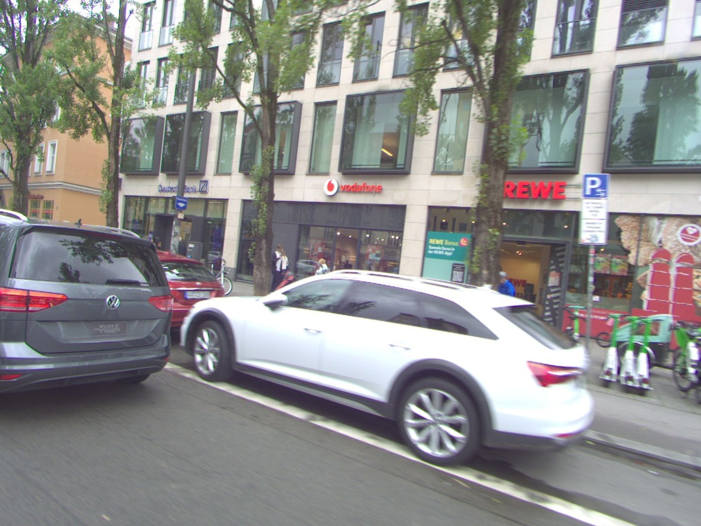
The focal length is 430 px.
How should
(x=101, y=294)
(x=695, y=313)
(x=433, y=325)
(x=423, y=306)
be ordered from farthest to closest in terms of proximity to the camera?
(x=695, y=313), (x=423, y=306), (x=433, y=325), (x=101, y=294)

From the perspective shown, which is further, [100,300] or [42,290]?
[100,300]

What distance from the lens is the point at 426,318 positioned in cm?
393

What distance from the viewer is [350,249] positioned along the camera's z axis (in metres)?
24.0

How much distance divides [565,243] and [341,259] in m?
11.5

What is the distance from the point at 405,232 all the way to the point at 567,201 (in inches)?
223

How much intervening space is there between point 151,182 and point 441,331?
81.4 feet

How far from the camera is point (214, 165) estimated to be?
73.3 feet

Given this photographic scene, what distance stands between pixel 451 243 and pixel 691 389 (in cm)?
970

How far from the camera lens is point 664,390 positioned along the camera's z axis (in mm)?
7458

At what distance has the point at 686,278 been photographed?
1292 centimetres

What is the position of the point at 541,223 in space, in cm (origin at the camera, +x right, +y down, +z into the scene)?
(650, -129, 1493)

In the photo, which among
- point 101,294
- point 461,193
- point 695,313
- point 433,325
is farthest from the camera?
point 461,193

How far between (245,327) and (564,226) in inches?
506

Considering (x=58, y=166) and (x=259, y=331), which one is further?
(x=58, y=166)

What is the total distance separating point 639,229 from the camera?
1356 centimetres

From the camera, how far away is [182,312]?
4.07 meters

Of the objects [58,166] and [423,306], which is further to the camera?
[58,166]

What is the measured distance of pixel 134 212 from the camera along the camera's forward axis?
87.5ft

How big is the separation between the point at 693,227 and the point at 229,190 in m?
18.6

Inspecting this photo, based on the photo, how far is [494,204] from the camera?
8.93 metres

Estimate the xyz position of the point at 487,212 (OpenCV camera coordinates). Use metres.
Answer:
(2.82, -1.00, 8.99)

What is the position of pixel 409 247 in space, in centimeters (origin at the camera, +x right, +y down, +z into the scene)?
(230, -59, 1692)
